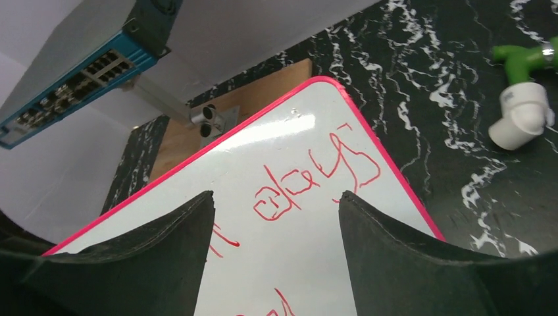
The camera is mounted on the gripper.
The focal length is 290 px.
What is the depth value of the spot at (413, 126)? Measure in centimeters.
approx. 39.8 cm
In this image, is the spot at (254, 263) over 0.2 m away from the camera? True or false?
true
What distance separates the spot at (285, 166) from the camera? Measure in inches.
approx. 11.2 in
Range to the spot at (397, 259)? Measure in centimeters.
approx. 7.6 cm
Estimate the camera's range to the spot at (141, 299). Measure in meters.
approx. 0.072 m
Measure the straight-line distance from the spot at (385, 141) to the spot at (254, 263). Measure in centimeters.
approx. 25.5 cm
